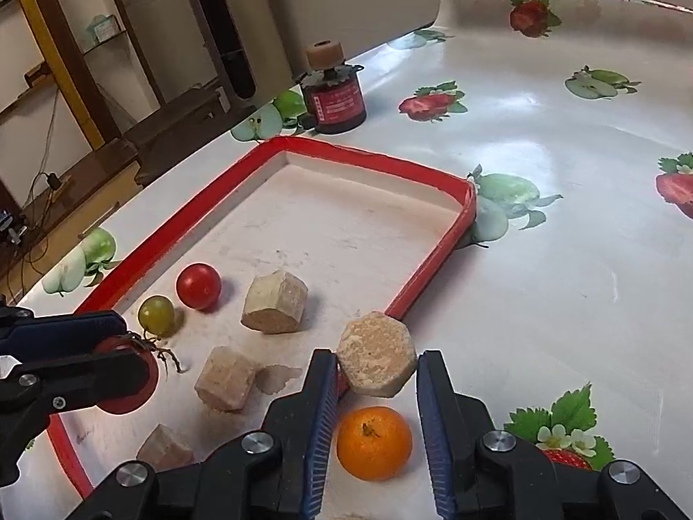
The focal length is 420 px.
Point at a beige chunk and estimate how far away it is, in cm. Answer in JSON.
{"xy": [376, 352], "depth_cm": 12.0}
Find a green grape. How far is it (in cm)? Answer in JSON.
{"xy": [156, 313], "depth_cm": 25.6}
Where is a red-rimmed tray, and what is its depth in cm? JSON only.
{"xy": [364, 226], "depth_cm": 30.2}
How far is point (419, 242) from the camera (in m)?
0.28
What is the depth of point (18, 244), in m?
1.32
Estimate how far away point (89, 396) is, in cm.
11.9
